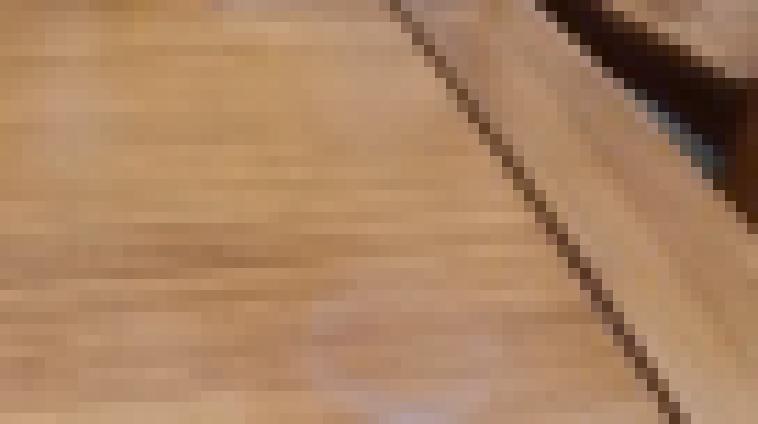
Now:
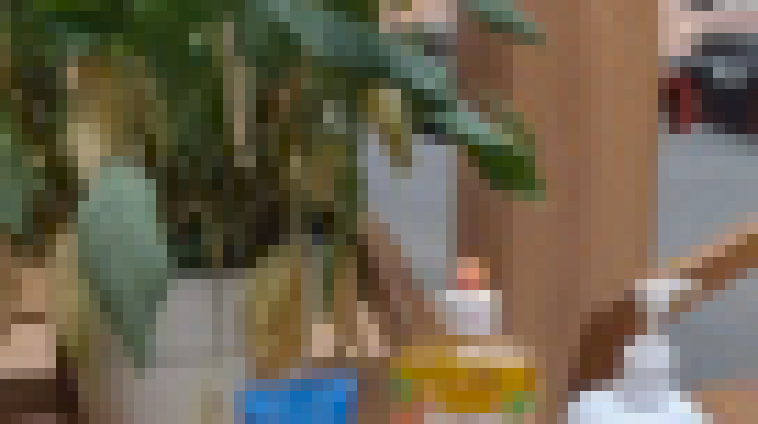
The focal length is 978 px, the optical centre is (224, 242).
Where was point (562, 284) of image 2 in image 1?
out of view
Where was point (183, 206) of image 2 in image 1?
out of view
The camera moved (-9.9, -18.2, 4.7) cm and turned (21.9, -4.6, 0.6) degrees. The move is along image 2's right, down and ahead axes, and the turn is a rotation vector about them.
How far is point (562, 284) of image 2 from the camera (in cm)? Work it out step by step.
In image 1: out of view, so can't triangulate
Depth by eye ≈ 165.5 cm
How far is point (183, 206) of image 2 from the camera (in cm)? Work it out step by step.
In image 1: out of view, so can't triangulate
Depth by eye ≈ 98.2 cm
